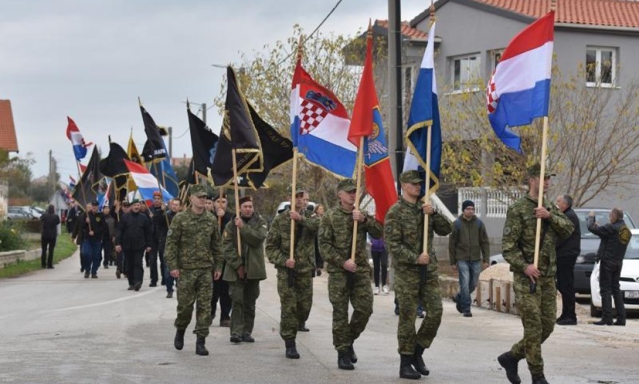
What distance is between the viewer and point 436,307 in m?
9.98

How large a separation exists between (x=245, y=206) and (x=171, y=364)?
103 inches

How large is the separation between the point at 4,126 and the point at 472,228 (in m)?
68.3

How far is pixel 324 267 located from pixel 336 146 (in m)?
17.2

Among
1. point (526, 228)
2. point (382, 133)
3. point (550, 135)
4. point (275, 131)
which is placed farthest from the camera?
point (550, 135)

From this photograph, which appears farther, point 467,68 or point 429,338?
point 467,68

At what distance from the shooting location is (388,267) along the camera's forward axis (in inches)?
886

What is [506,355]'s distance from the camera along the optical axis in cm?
958

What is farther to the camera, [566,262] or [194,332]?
[566,262]

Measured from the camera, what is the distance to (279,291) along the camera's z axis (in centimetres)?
1178

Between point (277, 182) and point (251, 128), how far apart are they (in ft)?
99.3

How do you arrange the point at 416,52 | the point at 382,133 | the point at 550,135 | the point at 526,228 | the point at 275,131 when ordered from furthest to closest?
the point at 416,52 > the point at 550,135 > the point at 275,131 > the point at 382,133 > the point at 526,228

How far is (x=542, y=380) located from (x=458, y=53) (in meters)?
29.7

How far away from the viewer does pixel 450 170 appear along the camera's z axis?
27625 millimetres

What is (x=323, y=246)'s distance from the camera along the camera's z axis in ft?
35.3

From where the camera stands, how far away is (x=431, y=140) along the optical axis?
10.9m

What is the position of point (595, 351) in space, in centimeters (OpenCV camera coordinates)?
(322, 186, 1246)

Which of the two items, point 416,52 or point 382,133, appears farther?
point 416,52

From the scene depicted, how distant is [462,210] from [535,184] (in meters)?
7.56

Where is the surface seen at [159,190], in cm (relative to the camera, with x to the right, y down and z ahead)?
(-346, -3, 2309)

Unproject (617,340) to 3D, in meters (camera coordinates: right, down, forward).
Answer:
(3.81, 1.90, 13.68)

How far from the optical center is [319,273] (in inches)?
1067

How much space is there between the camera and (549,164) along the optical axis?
86.4ft
